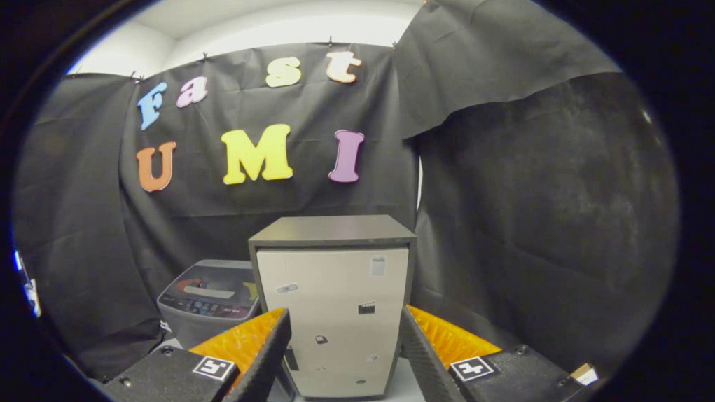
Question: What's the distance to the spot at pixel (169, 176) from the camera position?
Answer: Approx. 928 mm

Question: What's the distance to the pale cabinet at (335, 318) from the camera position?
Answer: Approx. 480 mm

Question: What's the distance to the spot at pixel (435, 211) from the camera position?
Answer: Approx. 960 mm

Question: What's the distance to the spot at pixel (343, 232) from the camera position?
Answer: Approx. 526 mm

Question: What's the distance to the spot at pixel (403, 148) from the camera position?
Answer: Approx. 1066 mm

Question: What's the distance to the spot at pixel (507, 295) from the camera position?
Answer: Approx. 504 mm

